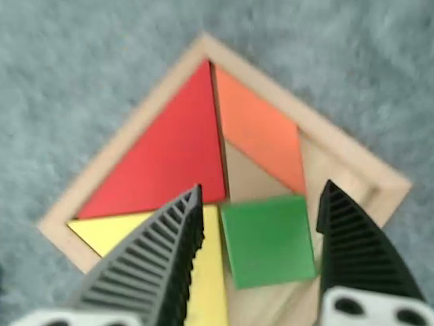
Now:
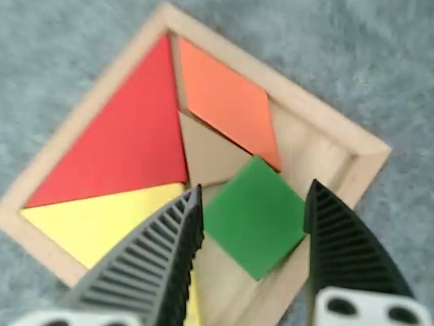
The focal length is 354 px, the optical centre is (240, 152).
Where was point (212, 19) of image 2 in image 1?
[245, 50]
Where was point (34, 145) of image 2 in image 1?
[79, 165]
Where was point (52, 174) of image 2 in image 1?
[95, 194]
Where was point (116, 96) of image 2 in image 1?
[155, 122]
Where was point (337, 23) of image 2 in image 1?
[363, 59]
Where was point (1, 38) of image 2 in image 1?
[48, 62]
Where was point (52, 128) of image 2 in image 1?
[96, 149]
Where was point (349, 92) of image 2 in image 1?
[373, 126]
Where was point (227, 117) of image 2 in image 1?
[258, 146]
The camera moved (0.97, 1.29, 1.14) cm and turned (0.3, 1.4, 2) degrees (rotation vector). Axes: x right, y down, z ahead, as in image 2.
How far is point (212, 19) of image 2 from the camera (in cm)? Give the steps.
Same point in image 1: (245, 50)
Lens distortion: small
Without the rotation = (245, 50) rotated by (-0.3, -1.4, -2) degrees = (233, 52)
Parallax in y = 52 − 19 = 33 px
Pixels from centre = 52 − 152 = -100 px
Depth = (focal length × move down − pixels from centre × move ahead) / parallax = (354 × 1.29 − (-100) × 1.14) / 33 = (456.66 − (-114)) / 33 = 570.66 / 33 = 17.3 cm
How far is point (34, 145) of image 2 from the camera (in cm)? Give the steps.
Same point in image 1: (79, 165)
Lens distortion: small
Without the rotation = (79, 165) rotated by (-0.3, -1.4, -2) degrees = (69, 173)
Parallax in x = 69 − 34 = 35 px
Pixels from centre = 69 − 240 = -171 px
Depth = (focal length × move right − pixels from centre × move ahead) / parallax = (354 × 0.97 − (-171) × 1.14) / 35 = (343.38 − (-194.94)) / 35 = 538.32 / 35 = 15.4 cm
